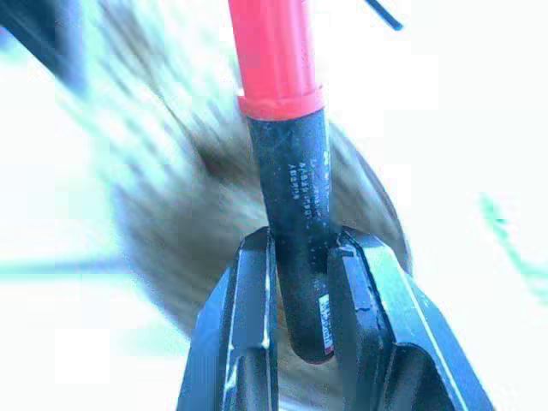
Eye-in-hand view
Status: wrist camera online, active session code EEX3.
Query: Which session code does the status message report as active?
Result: The active session code is EEX3.
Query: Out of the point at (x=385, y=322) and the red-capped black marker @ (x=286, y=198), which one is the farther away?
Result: The red-capped black marker @ (x=286, y=198)
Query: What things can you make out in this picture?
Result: a marker, gripper fingers, a blurry background
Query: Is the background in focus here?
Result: No, the background is very blurry and much of it is washed out by bright light.
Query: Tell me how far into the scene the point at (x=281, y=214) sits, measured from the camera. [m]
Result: 0.085m
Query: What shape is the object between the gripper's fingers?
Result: a long cylinder
